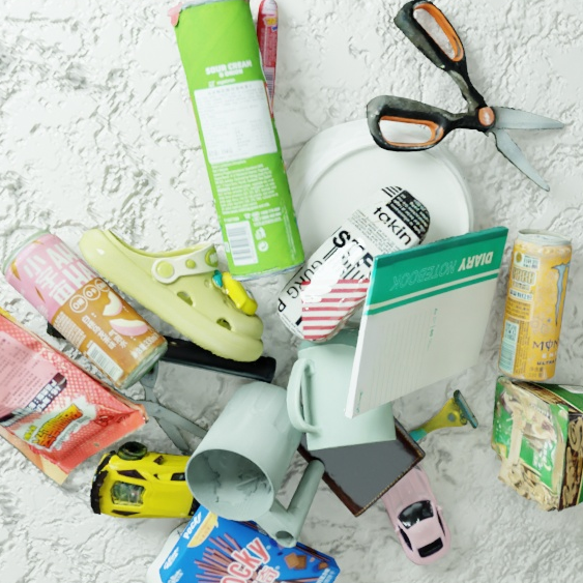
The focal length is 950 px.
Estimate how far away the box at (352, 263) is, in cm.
85.6
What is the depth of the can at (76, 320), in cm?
81.4
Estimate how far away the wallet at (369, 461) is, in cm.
94.4
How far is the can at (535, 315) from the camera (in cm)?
95.2
